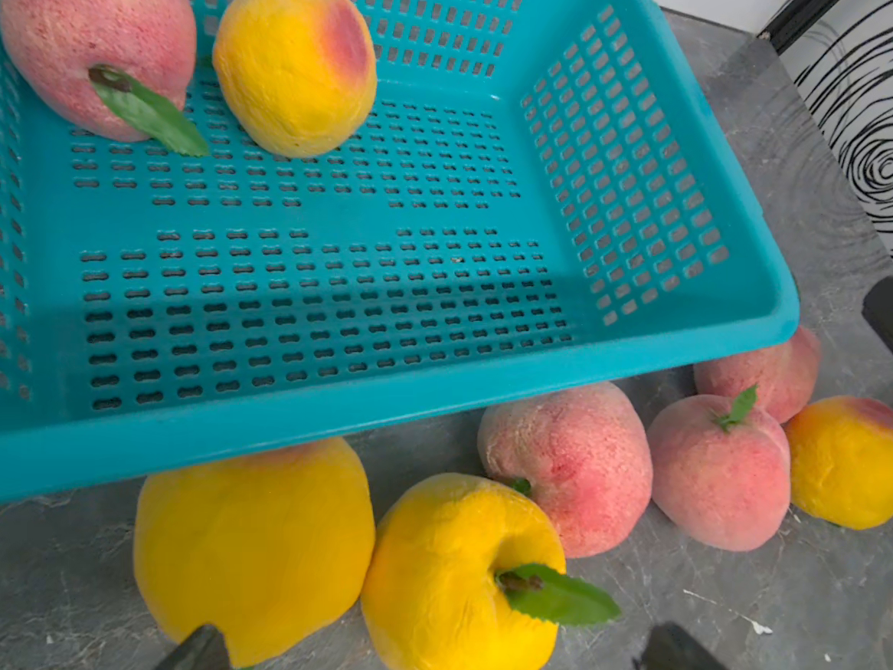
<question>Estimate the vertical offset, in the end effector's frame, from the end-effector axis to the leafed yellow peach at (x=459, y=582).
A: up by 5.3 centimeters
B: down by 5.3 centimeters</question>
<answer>B</answer>
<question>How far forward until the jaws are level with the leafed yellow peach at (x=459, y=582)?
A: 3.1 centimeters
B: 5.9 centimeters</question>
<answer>B</answer>
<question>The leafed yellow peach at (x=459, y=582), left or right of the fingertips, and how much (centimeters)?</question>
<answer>right by 0.9 centimeters</answer>
